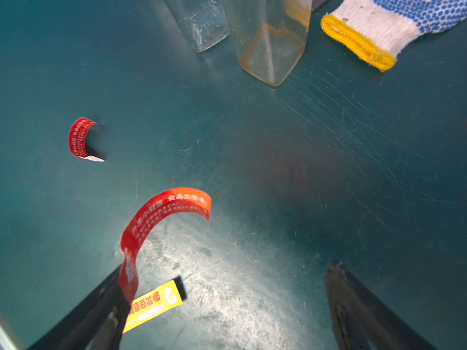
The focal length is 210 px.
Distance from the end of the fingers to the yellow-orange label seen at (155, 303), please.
15 centimeters
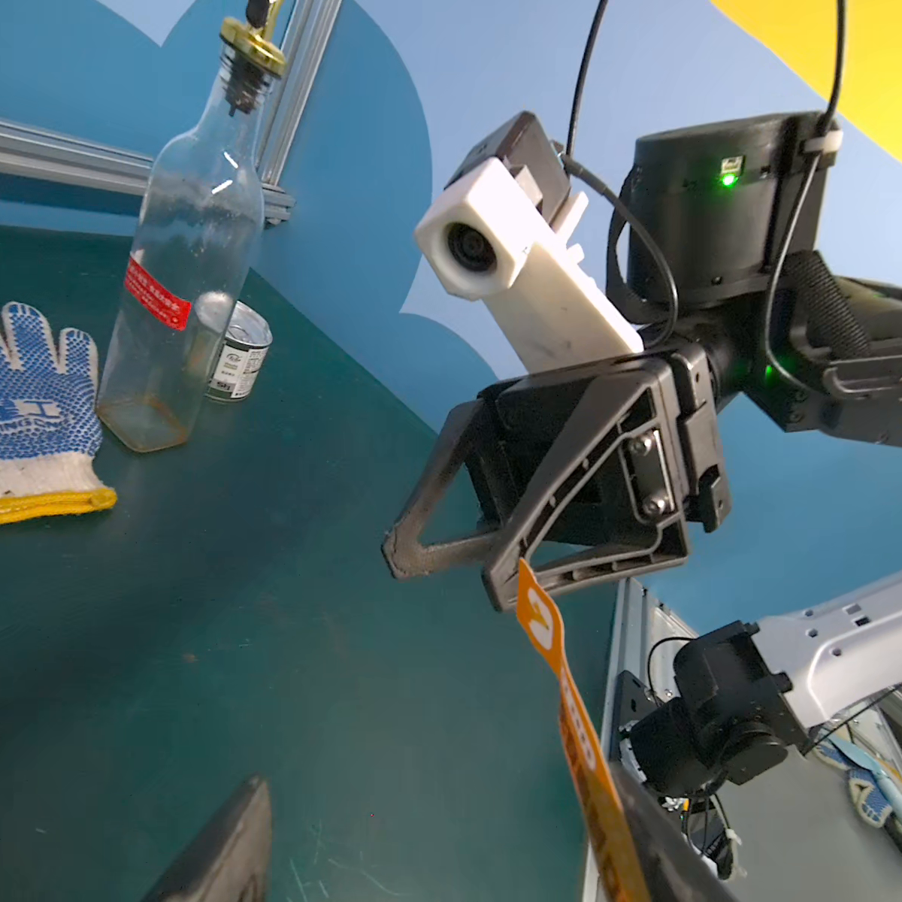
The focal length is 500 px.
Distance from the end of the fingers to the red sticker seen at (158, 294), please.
32 centimeters
